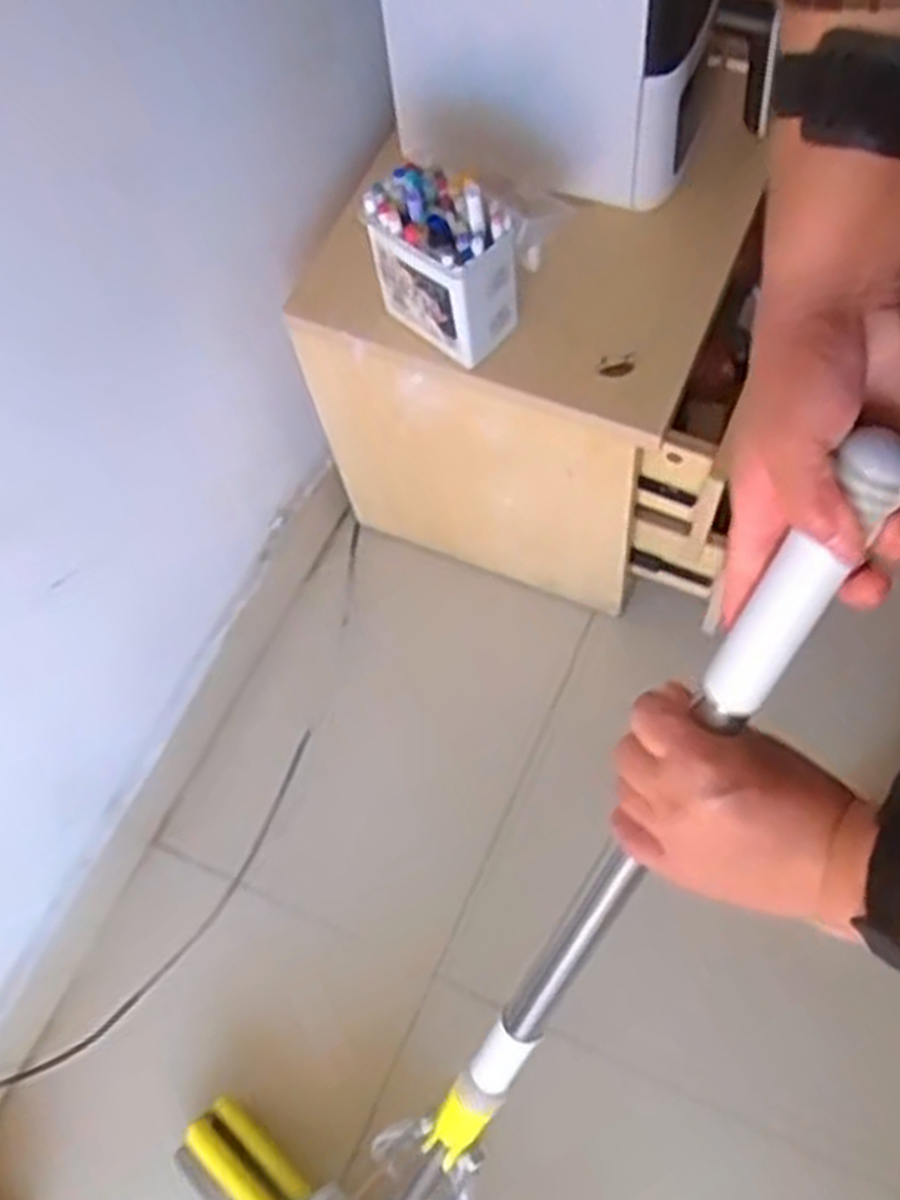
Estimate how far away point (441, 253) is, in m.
0.846
